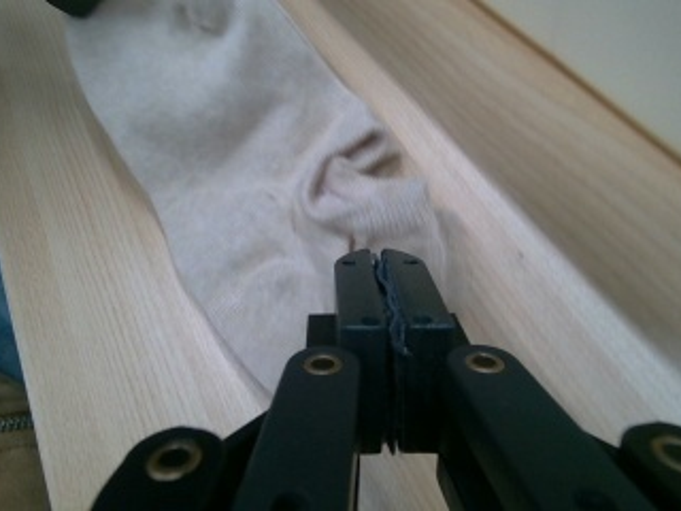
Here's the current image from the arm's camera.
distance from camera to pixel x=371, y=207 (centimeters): 13
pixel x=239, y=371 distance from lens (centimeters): 14
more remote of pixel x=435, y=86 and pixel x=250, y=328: pixel x=435, y=86
